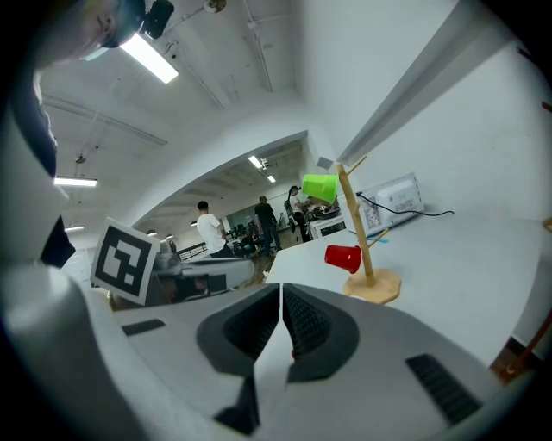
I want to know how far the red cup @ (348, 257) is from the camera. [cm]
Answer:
27.7
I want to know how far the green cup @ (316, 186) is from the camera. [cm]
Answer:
28.0
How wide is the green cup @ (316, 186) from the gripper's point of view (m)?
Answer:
0.053
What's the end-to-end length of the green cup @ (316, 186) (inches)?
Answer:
3.0
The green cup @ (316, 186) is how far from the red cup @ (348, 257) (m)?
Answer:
0.182
